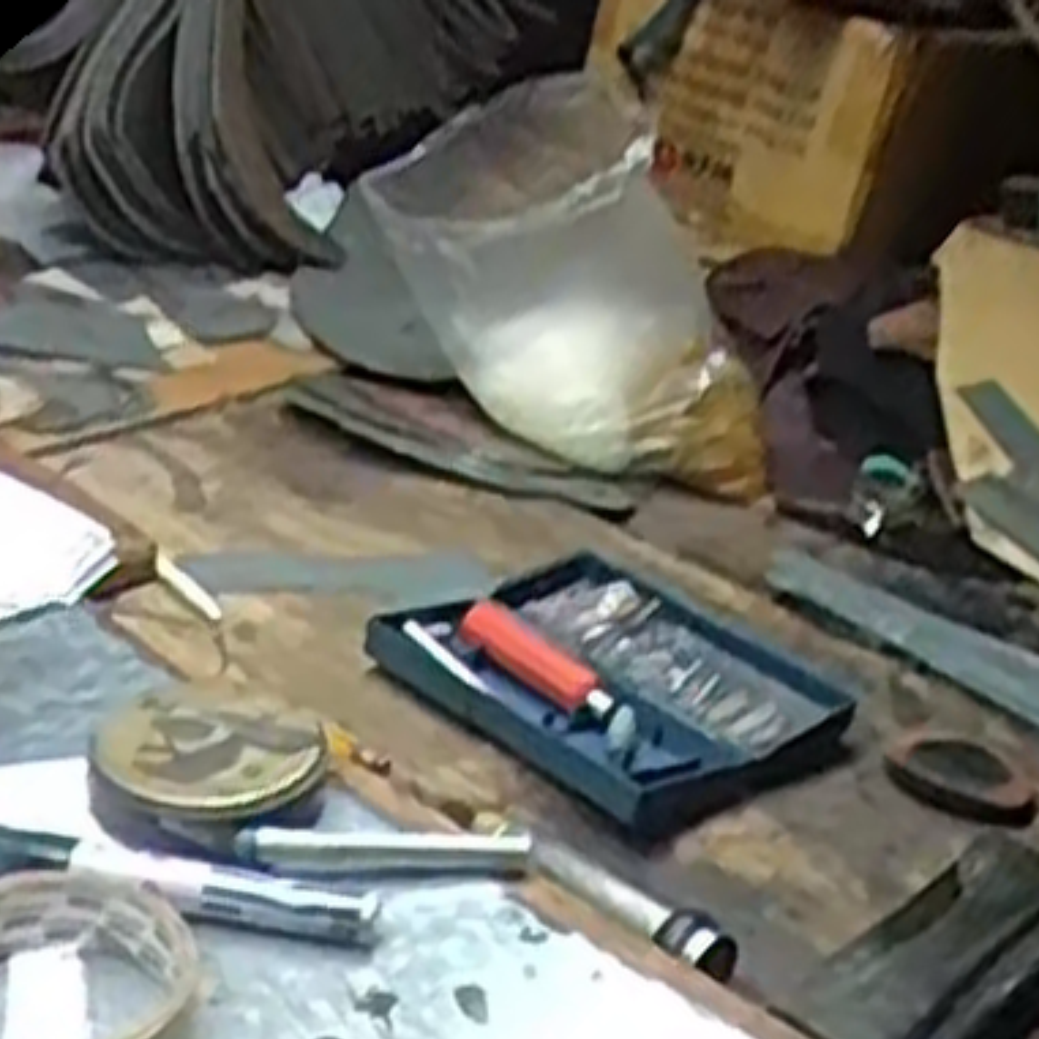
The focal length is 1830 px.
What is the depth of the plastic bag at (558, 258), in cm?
94.6
